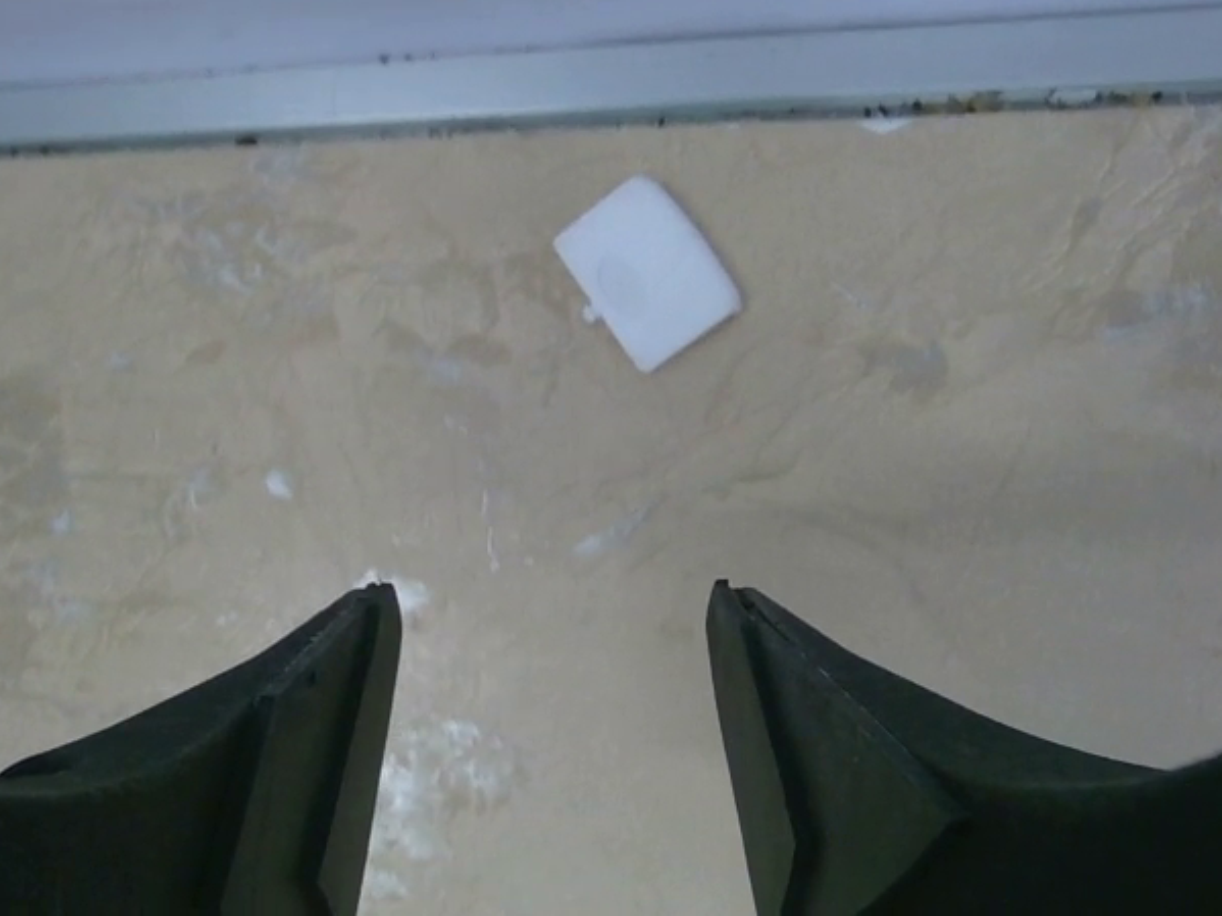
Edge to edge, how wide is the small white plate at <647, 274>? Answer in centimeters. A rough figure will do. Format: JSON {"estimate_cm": 4}
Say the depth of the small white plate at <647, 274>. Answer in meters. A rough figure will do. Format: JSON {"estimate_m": 0.25}
